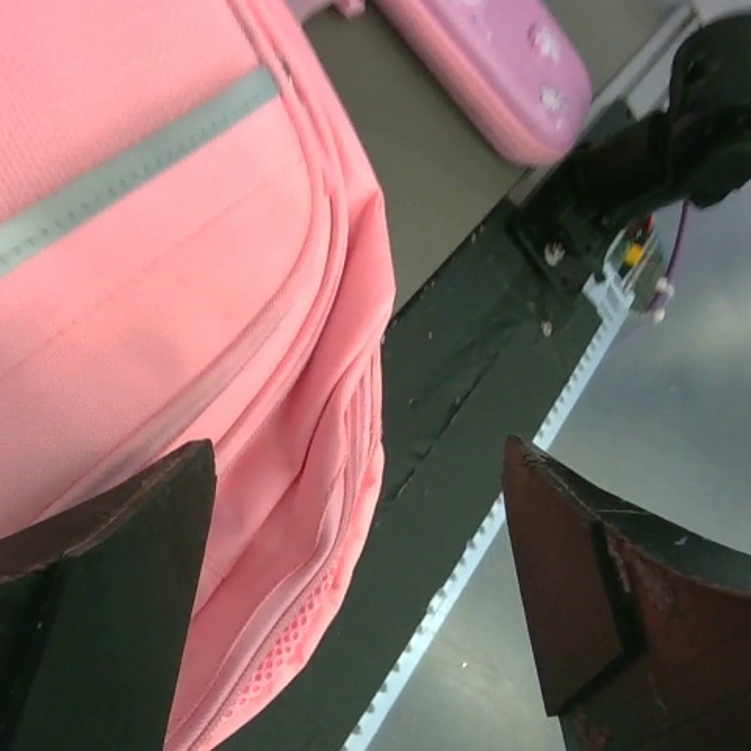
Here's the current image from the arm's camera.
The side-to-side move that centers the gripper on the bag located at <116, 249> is 0.06 metres left.
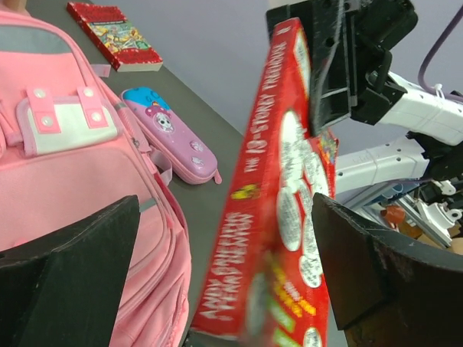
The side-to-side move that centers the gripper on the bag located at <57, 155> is 0.18 metres left.
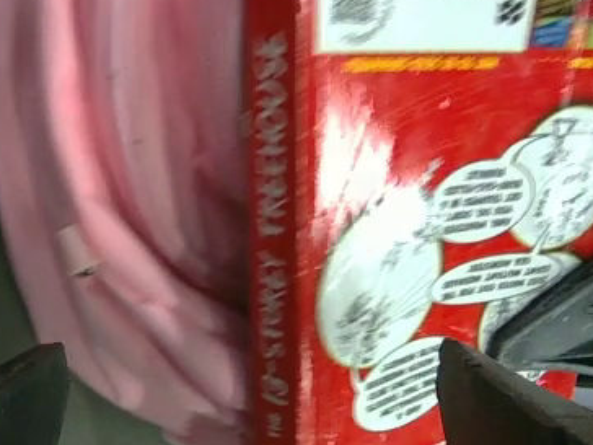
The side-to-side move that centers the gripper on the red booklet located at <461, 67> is 0.05 metres right.
